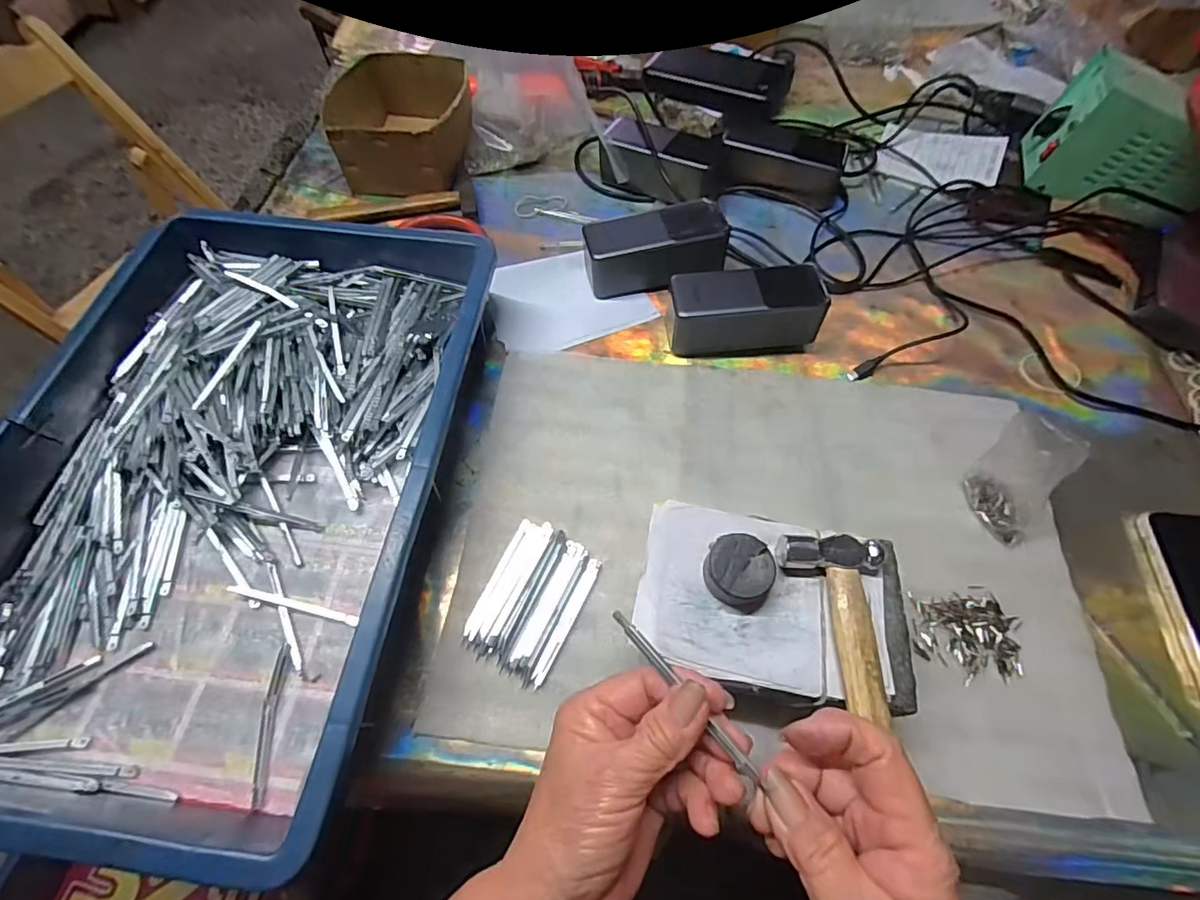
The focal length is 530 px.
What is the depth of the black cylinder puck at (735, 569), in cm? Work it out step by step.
Edge pixels: (742, 533), (742, 614)
True size: about 4.8 cm
Apparent size = 614 - 533 = 81 px
Distance from the camera = focal length * true size / apparent size = 530 * 4.8 / 81 = 31.4 cm
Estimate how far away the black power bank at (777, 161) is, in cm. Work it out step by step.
Edge pixels: (722, 143), (842, 175)
True size: about 13.4 cm
Apparent size = sqrt((842 - 722)^2 + (175 - 143)^2) = 124 px
Distance from the camera = focal length * true size / apparent size = 530 * 13.4 / 124 = 57.3 cm
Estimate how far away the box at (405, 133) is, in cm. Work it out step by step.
Edge pixels: (322, 124), (472, 124)
True size: about 16.4 cm
Apparent size = 472 - 322 = 150 px
Distance from the camera = focal length * true size / apparent size = 530 * 16.4 / 150 = 57.9 cm
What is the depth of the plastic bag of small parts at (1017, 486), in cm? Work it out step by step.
Edge pixels: (1055, 424), (983, 527)
True size: about 9.1 cm
Apparent size = sqrt((1055 - 983)^2 + (527 - 424)^2) = 126 px
Distance from the camera = focal length * true size / apparent size = 530 * 9.1 / 126 = 38.3 cm
